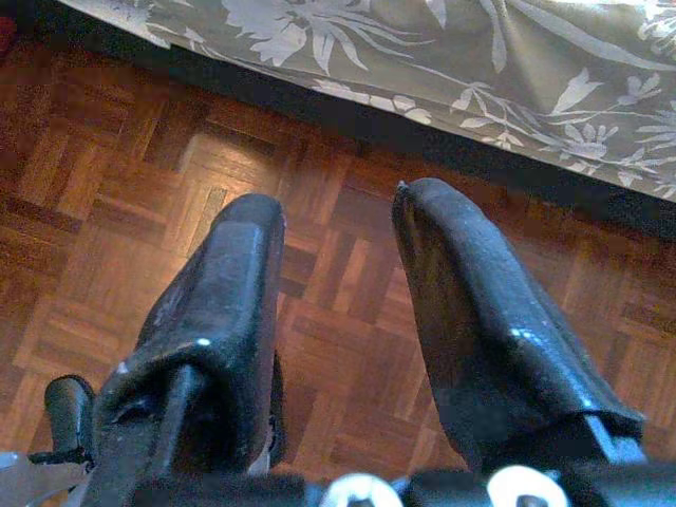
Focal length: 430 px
[request] Which is closer to the camera if you compare point [490, 276] and the parquet floor at [94, 210]?
[reply] point [490, 276]
[request] Find the real distance, not the image one, between the parquet floor at [94, 210] and point [490, 276]. (Unit: centimetres)
[reply] 75.9
[request] I'd like the distance from the camera to point [341, 207]. (Unit: centimetres)
[reply] 71.4
[request] Depth to point [458, 39], please. (Unit: centimetres)
[reply] 38.4
